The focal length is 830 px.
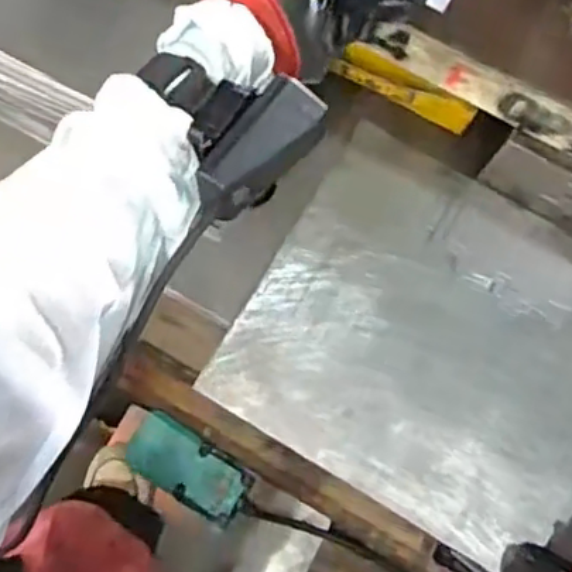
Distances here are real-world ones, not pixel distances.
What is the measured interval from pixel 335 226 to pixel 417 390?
0.469 feet

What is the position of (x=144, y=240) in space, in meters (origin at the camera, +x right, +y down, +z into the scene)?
(-0.065, -0.021, 0.379)

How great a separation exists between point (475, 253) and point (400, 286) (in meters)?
0.064

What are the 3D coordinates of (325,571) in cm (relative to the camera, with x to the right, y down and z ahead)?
(6.5, 47.7, 140.7)

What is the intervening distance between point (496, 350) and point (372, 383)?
100mm

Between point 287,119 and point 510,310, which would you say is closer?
point 287,119

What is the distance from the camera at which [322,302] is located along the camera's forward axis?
64.9cm

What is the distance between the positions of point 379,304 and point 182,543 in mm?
909

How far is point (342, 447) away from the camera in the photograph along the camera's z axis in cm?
62.6

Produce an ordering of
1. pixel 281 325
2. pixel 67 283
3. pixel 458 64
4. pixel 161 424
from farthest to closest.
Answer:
1. pixel 161 424
2. pixel 281 325
3. pixel 458 64
4. pixel 67 283

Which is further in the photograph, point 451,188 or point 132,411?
point 132,411

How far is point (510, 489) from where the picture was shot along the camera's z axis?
24.89 inches

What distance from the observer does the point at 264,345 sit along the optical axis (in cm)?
63.4

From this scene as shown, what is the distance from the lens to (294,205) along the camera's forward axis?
0.666 meters

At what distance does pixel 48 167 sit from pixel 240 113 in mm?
90

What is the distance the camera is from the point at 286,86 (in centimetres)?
38.7

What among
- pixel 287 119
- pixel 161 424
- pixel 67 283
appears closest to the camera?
pixel 67 283

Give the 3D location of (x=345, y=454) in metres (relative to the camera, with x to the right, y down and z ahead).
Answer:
(0.044, 0.125, 0.625)

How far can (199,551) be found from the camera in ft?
4.625

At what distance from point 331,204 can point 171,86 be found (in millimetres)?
293

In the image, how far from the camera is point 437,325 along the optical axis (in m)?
0.656

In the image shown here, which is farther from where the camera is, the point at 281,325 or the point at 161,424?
the point at 161,424

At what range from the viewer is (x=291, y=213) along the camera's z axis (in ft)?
2.182
